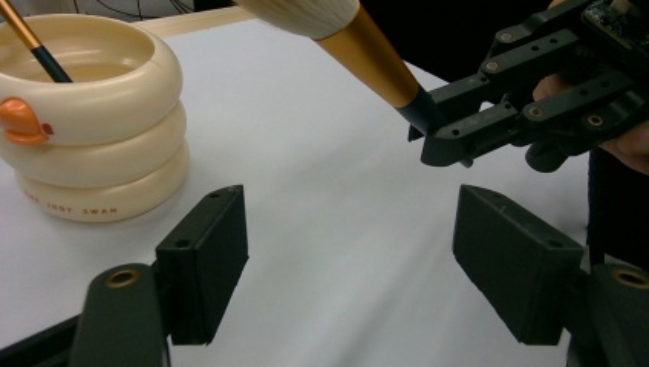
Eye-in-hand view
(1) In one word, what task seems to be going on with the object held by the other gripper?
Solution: Handover
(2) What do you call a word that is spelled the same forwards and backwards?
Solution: A word spelled the same in both directions is called a palindrome.
(3) Give the depth of the bare white table seen at (322, 190) relative to the camera. (Unit: inches)
Solution: ~11.1in
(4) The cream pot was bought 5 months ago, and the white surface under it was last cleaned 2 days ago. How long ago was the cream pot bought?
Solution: 5 months ago
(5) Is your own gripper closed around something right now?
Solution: No, it's open and empty.
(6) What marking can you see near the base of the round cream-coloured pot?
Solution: It has small reddish-orange lettering printed near its base.
